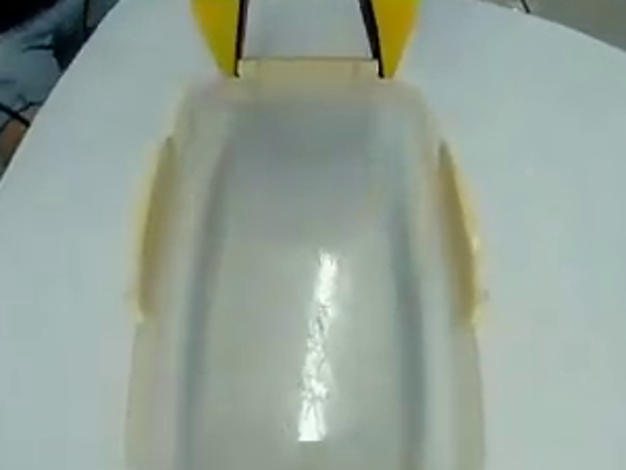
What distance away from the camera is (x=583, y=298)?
21.9 centimetres

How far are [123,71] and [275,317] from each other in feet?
0.857

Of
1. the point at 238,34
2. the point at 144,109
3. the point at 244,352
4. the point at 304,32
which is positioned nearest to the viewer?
the point at 244,352

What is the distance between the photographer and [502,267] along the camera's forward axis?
0.743 feet

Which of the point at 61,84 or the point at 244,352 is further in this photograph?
the point at 61,84

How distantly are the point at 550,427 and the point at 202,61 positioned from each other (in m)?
0.333

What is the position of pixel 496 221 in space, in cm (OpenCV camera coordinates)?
(10.7, -1.1, 24.3)

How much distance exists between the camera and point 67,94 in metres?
0.301

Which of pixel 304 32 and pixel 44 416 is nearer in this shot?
pixel 44 416

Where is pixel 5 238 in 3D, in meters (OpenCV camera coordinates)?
(-0.191, -0.006, 0.227)

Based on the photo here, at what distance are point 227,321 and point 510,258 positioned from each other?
0.525 ft

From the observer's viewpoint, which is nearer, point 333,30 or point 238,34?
point 238,34

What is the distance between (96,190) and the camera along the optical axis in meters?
0.247

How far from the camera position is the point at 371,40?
18.6 centimetres

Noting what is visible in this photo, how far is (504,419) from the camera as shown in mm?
182

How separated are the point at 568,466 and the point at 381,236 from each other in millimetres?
148

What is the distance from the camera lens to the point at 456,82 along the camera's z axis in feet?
1.028

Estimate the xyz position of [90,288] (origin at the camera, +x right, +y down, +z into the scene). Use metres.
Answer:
(-0.118, 0.025, 0.211)

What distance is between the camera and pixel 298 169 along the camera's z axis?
0.632 feet

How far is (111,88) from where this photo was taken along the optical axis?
30.2 cm

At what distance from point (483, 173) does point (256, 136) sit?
147 mm

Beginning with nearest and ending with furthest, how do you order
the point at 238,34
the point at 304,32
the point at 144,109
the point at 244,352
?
the point at 244,352 < the point at 238,34 < the point at 144,109 < the point at 304,32

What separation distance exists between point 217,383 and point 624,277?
249 mm
